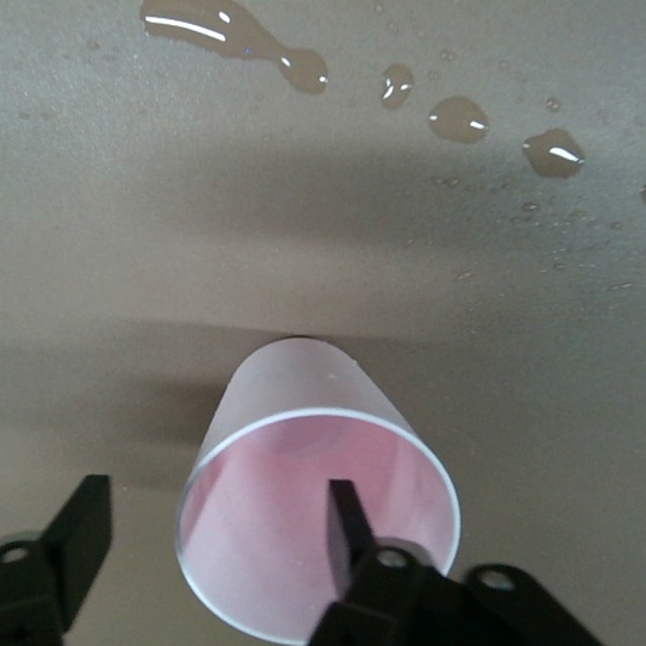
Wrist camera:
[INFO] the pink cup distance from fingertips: 2.1 cm
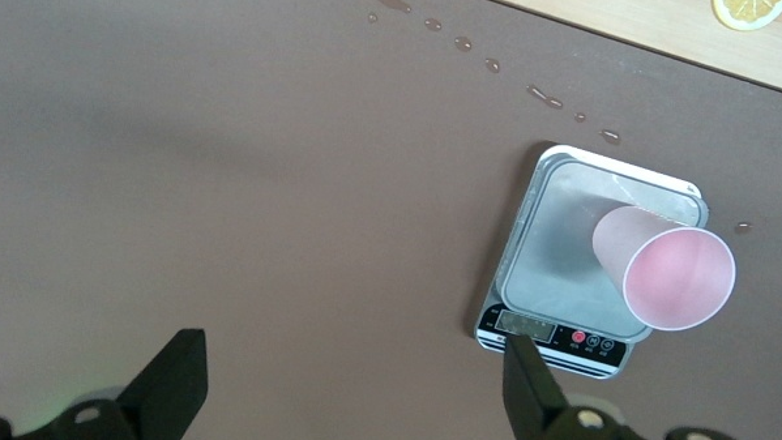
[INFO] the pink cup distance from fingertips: 31.2 cm
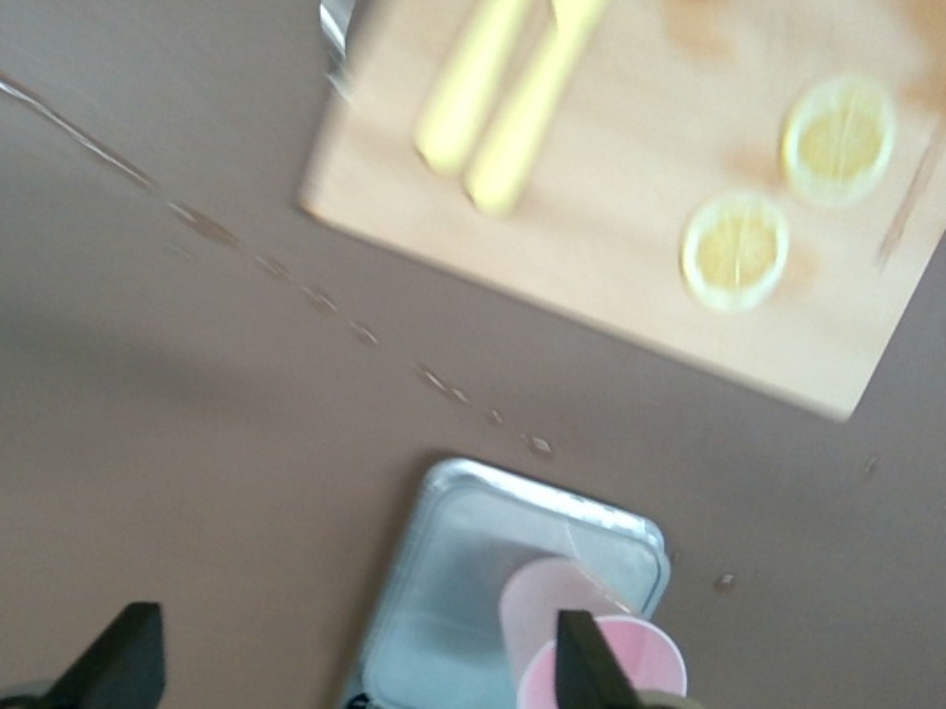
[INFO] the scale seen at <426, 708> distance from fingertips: 26.1 cm
